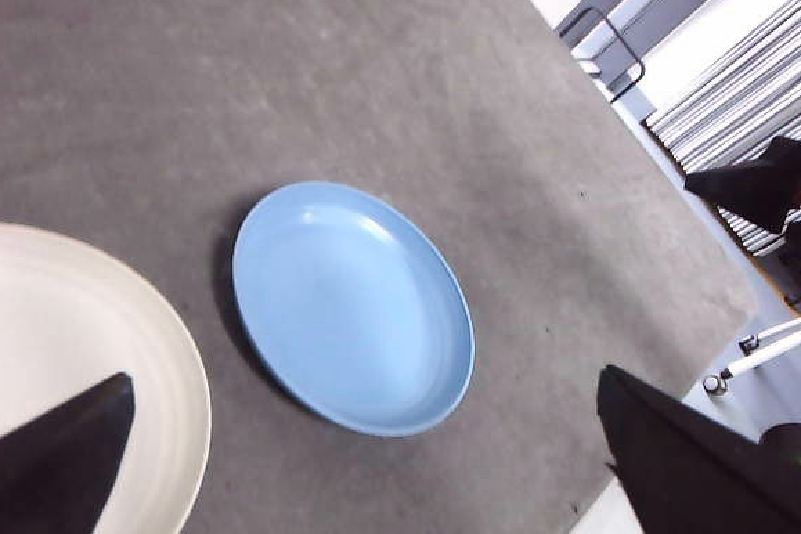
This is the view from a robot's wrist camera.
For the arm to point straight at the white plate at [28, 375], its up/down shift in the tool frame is 10.9 centimetres down.
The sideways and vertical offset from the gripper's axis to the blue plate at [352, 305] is 1.3 centimetres left and 13.8 centimetres down.
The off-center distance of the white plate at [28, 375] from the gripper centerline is 17.5 centimetres left.
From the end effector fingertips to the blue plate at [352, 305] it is 33.9 centimetres.
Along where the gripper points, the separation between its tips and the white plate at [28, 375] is 17.2 centimetres.
